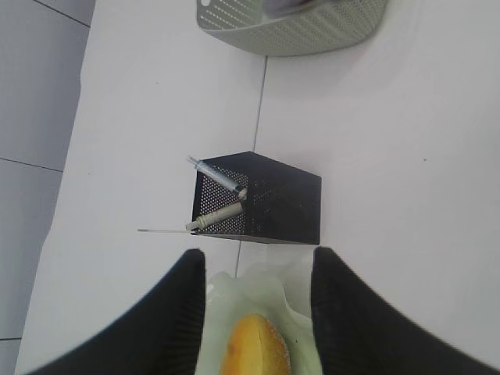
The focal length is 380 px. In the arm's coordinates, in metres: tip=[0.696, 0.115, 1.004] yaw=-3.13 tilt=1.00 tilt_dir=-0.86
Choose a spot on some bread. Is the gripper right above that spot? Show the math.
Bread: at (254, 352)
Where the gripper would land: (487, 296)
Gap right in the picture ≈ -0.175 m
Gap up in the picture ≈ -0.046 m
Picture right, in the arm's axes = (cos(yaw), sin(yaw)) = (cos(-3.13), sin(-3.13)) = (-1.000, -0.012)
Picture up, in the arm's axes = (-sin(yaw), cos(yaw)) = (0.012, -1.000)
Move = gap right × picture right + gap up × picture up = -0.175 × (-1.000, -0.012) + (-0.046) × (0.012, -1.000) = (0.174, 0.048) m
New position = tip + move = (0.696, 0.115) + (0.174, 0.048) = (0.870, 0.163) m
Length of the move = √(0.174² + 0.048²) = 0.180 m
Lined up (within 0.02 m)? 0.180 ≥ 0.02, so no
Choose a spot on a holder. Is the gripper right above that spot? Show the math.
Holder: at (269, 206)
Where the gripper would land: (487, 296)
Gap right in the picture ≈ -0.130 m
Gap up in the picture ≈ 0.074 m
Picture right, in the arm's axes = (cos(yaw), sin(yaw)) = (cos(-3.13), sin(-3.13)) = (-1.000, -0.012)
Picture up, in the arm's axes = (-sin(yaw), cos(yaw)) = (0.012, -1.000)
Move = gap right × picture right + gap up × picture up = -0.130 × (-1.000, -0.012) + 0.074 × (0.012, -1.000) = (0.131, -0.072) m
New position = tip + move = (0.696, 0.115) + (0.131, -0.072) = (0.827, 0.043) m
Length of the move = √(0.131² + (-0.072)²) = 0.149 m
Lined up (within 0.02 m)? 0.149 ≥ 0.02, so no
